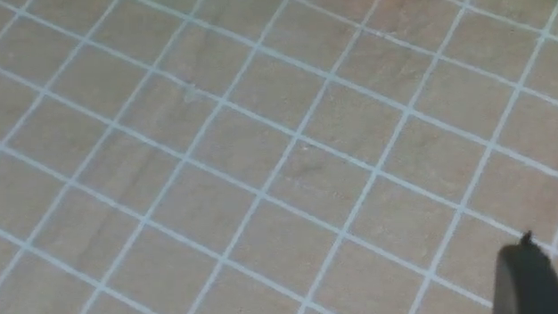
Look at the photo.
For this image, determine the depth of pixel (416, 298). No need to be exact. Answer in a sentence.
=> Measured from the camera, pixel (416, 298) is 0.41 m away.
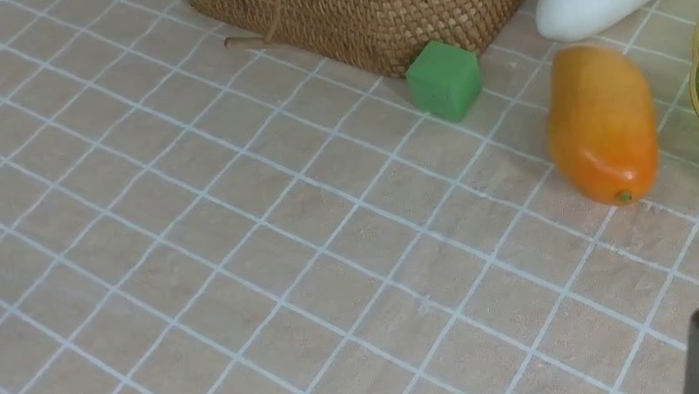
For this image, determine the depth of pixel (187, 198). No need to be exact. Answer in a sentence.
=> Measured from the camera, pixel (187, 198) is 0.59 m away.
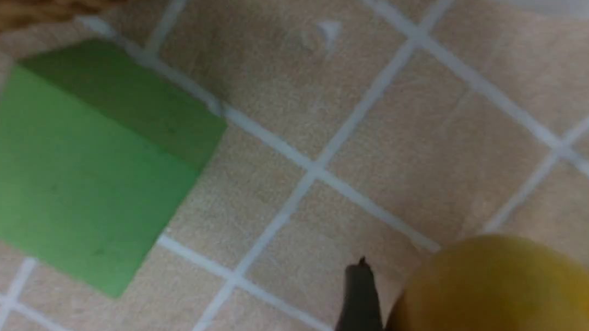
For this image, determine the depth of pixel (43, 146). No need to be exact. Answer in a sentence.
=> Measured from the camera, pixel (43, 146) is 0.09 m away.
